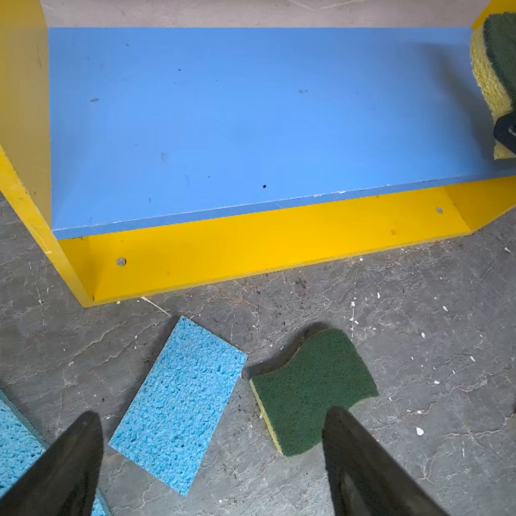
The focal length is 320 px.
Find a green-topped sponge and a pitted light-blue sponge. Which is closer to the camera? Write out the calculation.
Green-topped sponge: pixel (325, 378), depth ~ 30.1 cm
Pitted light-blue sponge: pixel (166, 429), depth ~ 27.2 cm
Compare the depths: 27.2 < 30.1
Closer: pitted light-blue sponge
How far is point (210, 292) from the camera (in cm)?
34.9
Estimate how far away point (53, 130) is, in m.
0.23
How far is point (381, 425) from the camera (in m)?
0.31
